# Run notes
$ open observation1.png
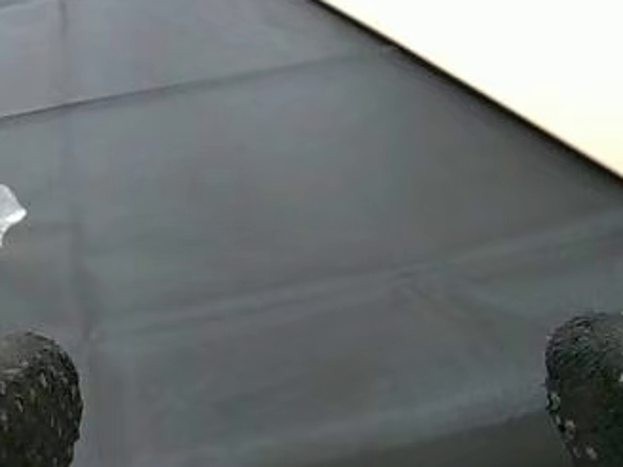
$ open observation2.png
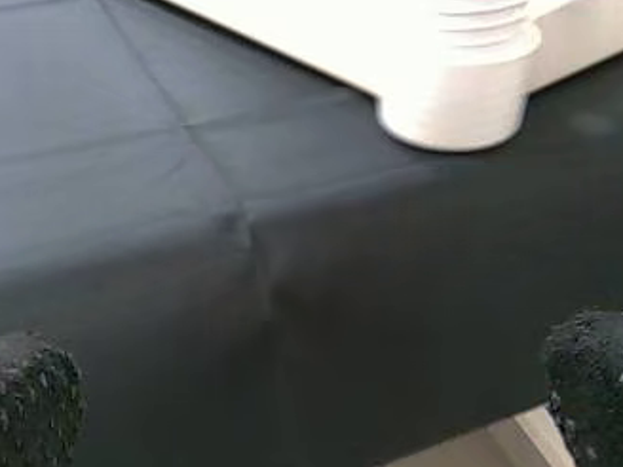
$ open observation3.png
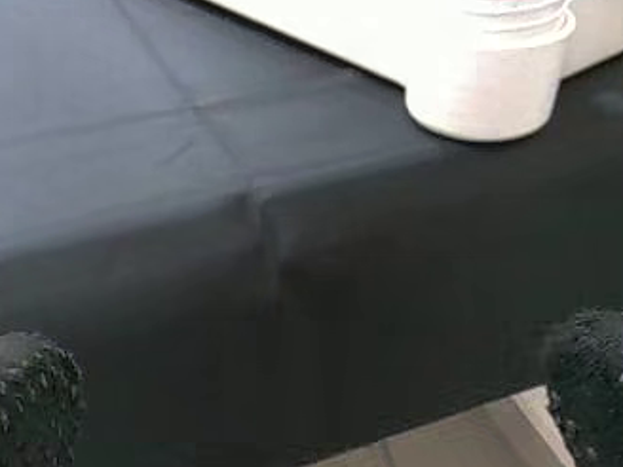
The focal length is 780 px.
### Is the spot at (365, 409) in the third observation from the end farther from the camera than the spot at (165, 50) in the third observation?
No.

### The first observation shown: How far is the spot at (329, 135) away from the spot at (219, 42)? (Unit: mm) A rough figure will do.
138 millimetres.

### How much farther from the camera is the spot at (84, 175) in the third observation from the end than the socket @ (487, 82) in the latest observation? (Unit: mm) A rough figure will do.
109 millimetres.

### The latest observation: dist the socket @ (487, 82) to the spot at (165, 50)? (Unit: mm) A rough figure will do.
155 millimetres.

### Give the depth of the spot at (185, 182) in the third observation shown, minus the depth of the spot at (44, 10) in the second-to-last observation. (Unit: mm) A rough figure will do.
-159 millimetres.

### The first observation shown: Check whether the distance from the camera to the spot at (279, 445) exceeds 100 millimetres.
Yes.

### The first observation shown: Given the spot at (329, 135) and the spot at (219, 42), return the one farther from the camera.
The spot at (219, 42).

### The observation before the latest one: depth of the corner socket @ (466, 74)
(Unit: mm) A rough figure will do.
242 millimetres.

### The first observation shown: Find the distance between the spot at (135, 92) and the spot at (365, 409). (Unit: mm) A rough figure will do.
259 millimetres.

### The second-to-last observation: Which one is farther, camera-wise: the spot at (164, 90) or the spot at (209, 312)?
The spot at (164, 90).

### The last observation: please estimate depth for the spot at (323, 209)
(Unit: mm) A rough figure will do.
247 millimetres.

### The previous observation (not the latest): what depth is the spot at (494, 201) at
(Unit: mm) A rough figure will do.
265 millimetres.

